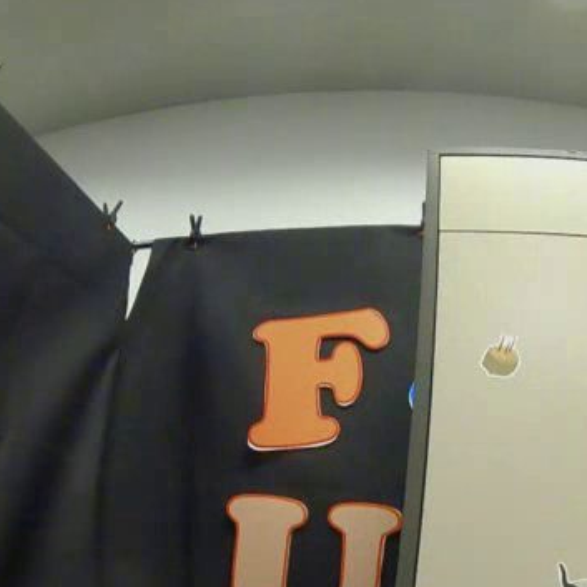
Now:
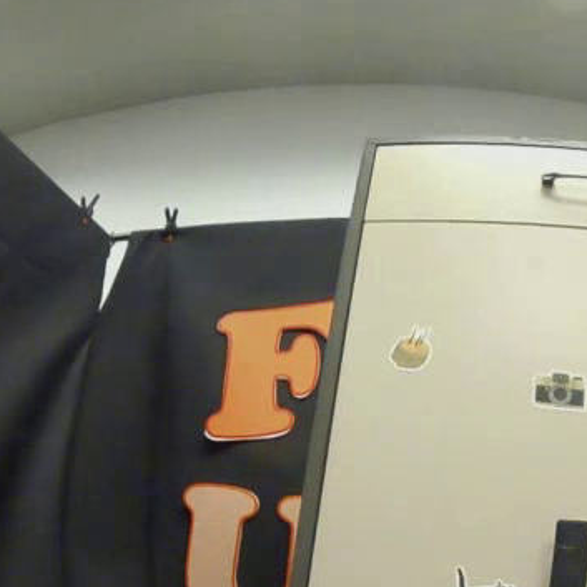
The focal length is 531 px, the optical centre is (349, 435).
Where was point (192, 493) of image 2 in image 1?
[235, 504]
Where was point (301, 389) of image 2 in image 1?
[345, 397]
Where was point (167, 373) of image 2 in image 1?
[201, 382]
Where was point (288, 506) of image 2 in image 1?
[341, 514]
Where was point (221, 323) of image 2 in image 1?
[257, 331]
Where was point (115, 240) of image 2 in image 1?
[137, 247]
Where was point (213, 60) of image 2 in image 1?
[221, 67]
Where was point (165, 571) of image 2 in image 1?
[207, 584]
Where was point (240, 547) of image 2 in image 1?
[289, 558]
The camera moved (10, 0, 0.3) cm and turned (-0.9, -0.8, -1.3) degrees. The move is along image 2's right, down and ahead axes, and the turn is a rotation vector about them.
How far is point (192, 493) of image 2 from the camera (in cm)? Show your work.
In image 1: (235, 504)
Lens distortion: too large to triangulate
Depth ≈ 102.0 cm
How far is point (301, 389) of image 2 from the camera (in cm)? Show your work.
In image 1: (345, 397)
Lens distortion: too large to triangulate
Depth ≈ 102.4 cm
